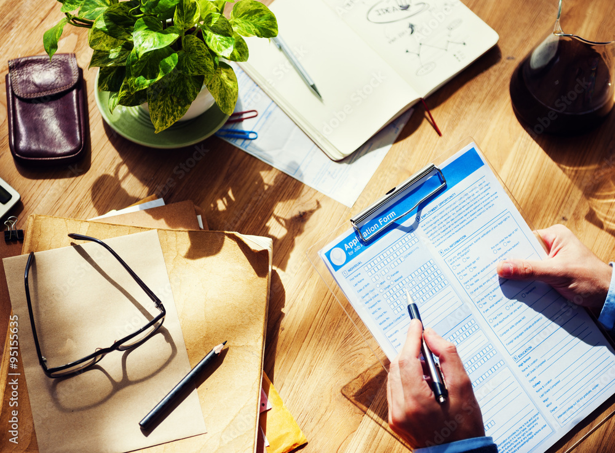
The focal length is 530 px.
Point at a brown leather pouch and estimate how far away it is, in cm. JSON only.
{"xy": [45, 110], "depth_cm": 61.5}
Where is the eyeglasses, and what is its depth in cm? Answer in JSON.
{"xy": [99, 352], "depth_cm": 54.5}
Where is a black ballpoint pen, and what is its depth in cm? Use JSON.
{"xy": [429, 358], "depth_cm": 57.5}
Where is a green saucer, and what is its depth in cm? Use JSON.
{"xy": [144, 126], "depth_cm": 61.5}
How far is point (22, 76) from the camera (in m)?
0.618
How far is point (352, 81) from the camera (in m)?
0.657
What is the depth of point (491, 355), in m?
0.596
